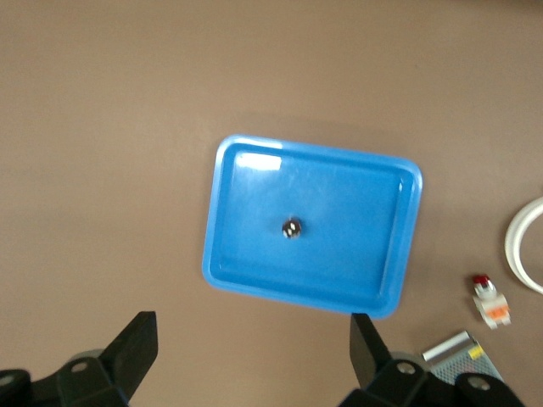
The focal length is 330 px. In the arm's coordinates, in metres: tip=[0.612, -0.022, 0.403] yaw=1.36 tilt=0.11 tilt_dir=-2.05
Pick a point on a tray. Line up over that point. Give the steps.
Tray: pixel (223, 264)
Where the gripper would land: (292, 233)
Offset right in the image ≈ -0.127 m
Offset up in the image ≈ -0.063 m
Image right, in the arm's axes = (cos(yaw), sin(yaw)) = (cos(1.36), sin(1.36)) = (0.209, 0.978)
Image up, in the arm's axes = (-sin(yaw), cos(yaw)) = (-0.978, 0.209)
Move = offset right × image right + offset up × image up = -0.127 × (0.209, 0.978) + (-0.063) × (-0.978, 0.209) = (0.035, -0.137) m
New position = tip + move = (0.612, -0.022) + (0.035, -0.137) = (0.647, -0.159) m
Distance to move = √(0.035² + (-0.137)²) = 0.141 m
Lined up before the move (within 0.02 m)? 0.141 ≥ 0.02, so no
